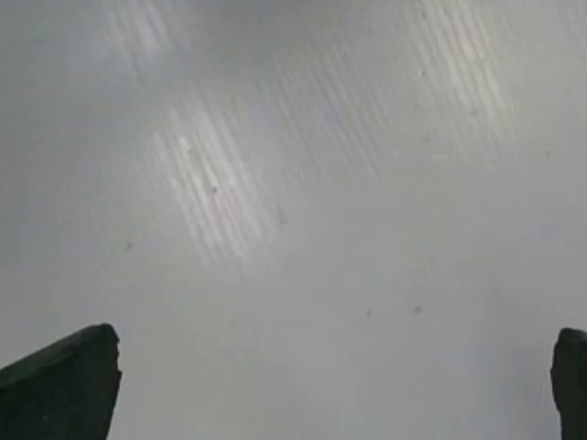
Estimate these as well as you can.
### What depth would a depth sensor at the camera report for the spot at pixel [217, 415]? No need to be exact.
Approx. 367 mm.

### What depth would a depth sensor at the camera report for the spot at pixel [149, 394]? No need to be exact.
Approx. 374 mm.

### What depth would a depth sensor at the camera report for the spot at pixel [555, 89]? No need to be exact.
Approx. 330 mm.

### What depth would a depth sensor at the camera report for the spot at pixel [578, 172]? No need to be exact.
Approx. 328 mm.

